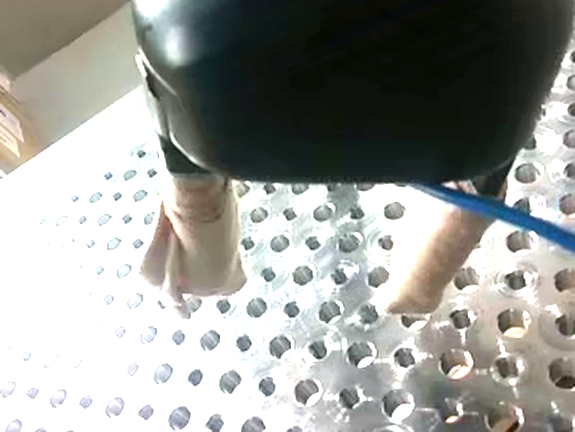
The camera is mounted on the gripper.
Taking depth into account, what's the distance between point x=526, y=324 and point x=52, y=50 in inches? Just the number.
95.6

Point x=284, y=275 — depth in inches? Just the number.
8.4

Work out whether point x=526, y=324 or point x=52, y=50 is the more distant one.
point x=52, y=50

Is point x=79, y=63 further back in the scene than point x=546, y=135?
yes

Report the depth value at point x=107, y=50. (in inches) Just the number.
82.9

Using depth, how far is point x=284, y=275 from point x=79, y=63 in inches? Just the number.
82.9

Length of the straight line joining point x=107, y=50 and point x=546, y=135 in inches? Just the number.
82.7

